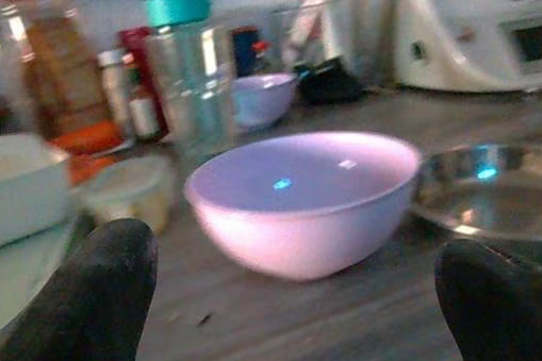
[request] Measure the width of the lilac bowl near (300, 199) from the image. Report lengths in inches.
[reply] 4.9 in
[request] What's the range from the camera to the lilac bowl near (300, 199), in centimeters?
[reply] 31.9 cm
